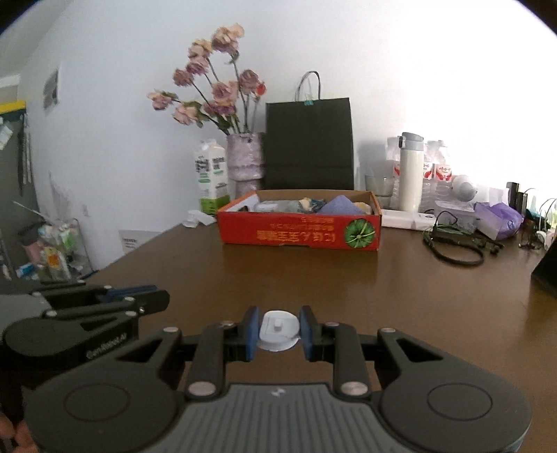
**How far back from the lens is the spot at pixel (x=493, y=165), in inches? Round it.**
The camera sees the spot at pixel (x=493, y=165) at a depth of 23 in.

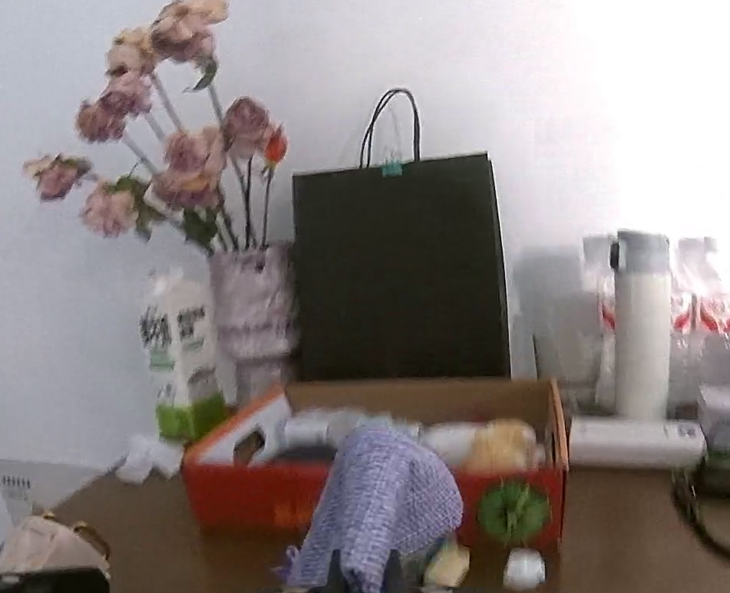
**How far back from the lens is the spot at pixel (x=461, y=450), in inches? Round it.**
The camera sees the spot at pixel (x=461, y=450) at a depth of 20 in.

